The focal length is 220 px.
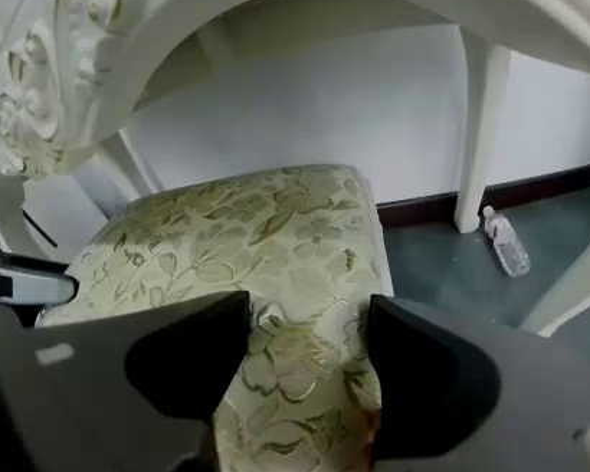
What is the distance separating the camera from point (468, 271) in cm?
46.8

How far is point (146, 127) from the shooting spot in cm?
50.0

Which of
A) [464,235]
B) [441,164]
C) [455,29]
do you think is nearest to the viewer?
[455,29]

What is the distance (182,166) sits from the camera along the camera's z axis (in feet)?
1.91

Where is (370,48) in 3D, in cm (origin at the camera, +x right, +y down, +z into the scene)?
(14.3, -35.7, 30.7)

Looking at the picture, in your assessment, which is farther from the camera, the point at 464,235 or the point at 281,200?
the point at 464,235

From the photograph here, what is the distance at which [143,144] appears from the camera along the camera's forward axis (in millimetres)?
542

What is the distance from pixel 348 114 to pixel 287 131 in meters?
0.15

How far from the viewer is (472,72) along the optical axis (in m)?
0.26

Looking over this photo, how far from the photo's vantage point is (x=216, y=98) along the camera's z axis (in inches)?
16.80

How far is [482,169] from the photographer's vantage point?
1.216 ft

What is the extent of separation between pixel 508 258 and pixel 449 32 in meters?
0.56

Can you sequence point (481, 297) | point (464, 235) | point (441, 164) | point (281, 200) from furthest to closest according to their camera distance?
point (464, 235) → point (441, 164) → point (481, 297) → point (281, 200)

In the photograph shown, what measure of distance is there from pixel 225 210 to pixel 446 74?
50.2 cm

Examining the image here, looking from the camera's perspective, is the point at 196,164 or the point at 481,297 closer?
the point at 481,297

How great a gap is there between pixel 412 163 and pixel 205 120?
1.752ft

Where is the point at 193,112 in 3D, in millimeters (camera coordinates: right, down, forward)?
(-258, -291, 459)

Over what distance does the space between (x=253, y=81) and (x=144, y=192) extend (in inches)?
18.51

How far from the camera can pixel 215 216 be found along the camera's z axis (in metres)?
0.16

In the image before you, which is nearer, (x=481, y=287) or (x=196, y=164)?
(x=481, y=287)

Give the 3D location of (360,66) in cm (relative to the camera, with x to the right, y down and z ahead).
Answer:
(12.8, -33.2, 33.8)

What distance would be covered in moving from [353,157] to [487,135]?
308mm

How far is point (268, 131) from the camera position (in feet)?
1.56
